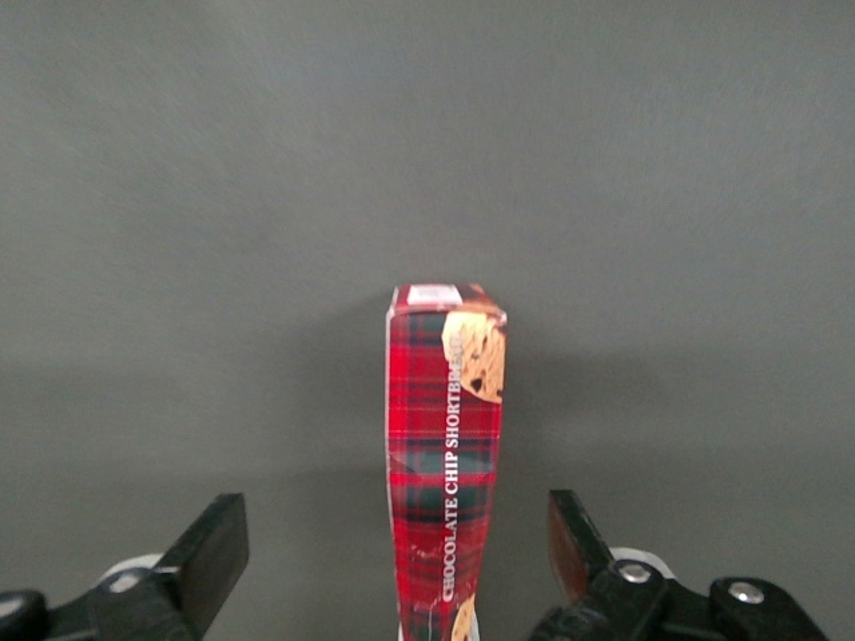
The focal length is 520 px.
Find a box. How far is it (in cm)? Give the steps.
Pixel: (446, 333)
Edges: (386, 462), (496, 462)
Size in pixels = 496 − 386 = 110 px
True size ≈ 3.9 cm
Distance = focal length × true size ÷ size in pixels = 520 × 3.9 ÷ 110 = 18.4 cm
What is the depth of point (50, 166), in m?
0.232
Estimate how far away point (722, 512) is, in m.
0.294
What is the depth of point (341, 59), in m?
0.236
